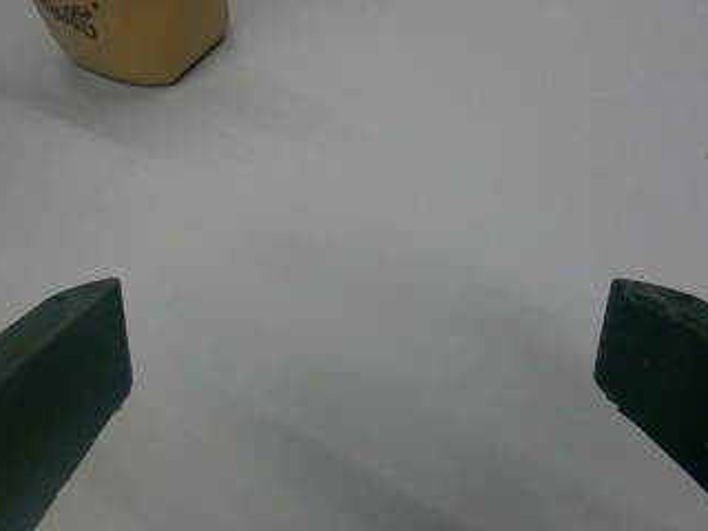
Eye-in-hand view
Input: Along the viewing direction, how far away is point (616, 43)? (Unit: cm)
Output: The camera is 21.4 centimetres from point (616, 43).
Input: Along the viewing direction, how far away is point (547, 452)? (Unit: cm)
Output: The camera is 12.5 centimetres from point (547, 452).
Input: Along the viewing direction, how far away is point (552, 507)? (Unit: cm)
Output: The camera is 11.8 centimetres from point (552, 507).
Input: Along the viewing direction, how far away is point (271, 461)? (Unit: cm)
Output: The camera is 12.3 centimetres from point (271, 461).
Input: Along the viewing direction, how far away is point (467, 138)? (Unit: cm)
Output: The camera is 18.6 centimetres from point (467, 138).
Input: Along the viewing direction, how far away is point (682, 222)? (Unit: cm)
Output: The camera is 16.3 centimetres from point (682, 222).
